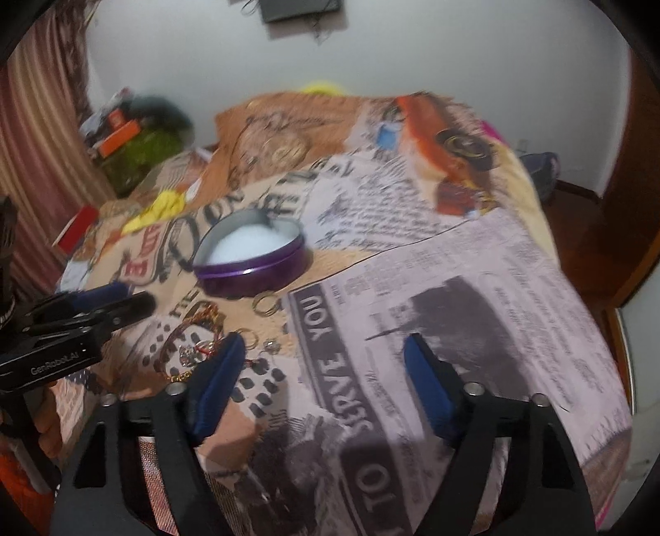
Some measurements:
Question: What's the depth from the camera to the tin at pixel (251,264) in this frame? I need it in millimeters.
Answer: ~193 millimeters.

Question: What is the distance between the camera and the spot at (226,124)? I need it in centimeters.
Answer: ~57.8 centimeters.

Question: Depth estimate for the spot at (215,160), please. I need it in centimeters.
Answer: ~60.4 centimeters.

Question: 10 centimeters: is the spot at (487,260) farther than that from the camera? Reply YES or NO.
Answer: YES.

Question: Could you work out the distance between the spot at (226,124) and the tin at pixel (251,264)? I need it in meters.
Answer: ~0.591 meters.

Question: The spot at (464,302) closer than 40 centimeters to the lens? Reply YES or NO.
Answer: YES.

